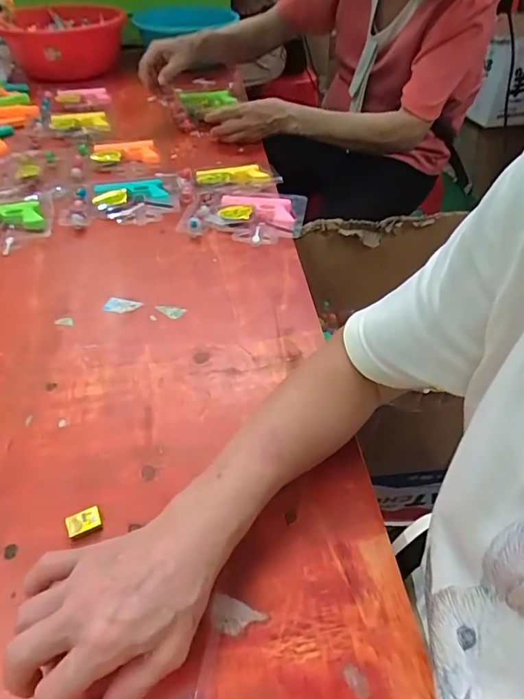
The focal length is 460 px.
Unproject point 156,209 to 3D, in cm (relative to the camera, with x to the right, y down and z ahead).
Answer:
(-16.0, -21.0, 69.0)

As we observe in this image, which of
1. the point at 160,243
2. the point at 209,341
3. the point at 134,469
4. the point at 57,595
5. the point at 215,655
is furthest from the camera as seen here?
the point at 160,243

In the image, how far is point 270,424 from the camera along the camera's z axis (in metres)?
0.352

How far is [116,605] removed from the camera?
0.265m

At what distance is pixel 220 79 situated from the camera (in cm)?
110.3

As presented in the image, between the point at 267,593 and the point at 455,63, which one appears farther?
the point at 455,63

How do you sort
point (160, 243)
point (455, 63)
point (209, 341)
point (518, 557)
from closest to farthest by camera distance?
point (518, 557) < point (209, 341) < point (160, 243) < point (455, 63)

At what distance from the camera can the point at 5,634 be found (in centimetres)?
31.5

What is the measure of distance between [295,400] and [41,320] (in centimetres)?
34.5

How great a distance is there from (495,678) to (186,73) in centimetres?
108.5

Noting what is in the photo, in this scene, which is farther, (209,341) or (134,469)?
(209,341)

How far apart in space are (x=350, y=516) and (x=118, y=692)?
201 millimetres

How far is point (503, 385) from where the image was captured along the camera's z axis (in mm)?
250

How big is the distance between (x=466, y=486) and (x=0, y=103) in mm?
1096

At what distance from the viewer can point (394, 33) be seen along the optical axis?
90.2 centimetres

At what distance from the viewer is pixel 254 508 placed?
1.045 ft

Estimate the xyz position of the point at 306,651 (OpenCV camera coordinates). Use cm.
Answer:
(3.0, 20.5, 31.0)

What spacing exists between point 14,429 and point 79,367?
0.087 meters

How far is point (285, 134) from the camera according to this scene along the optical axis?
89.2cm

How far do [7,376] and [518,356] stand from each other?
0.469 m

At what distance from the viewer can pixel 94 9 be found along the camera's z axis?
1.129m

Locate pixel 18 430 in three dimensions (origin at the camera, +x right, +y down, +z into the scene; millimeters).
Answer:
(-230, 77, 433)
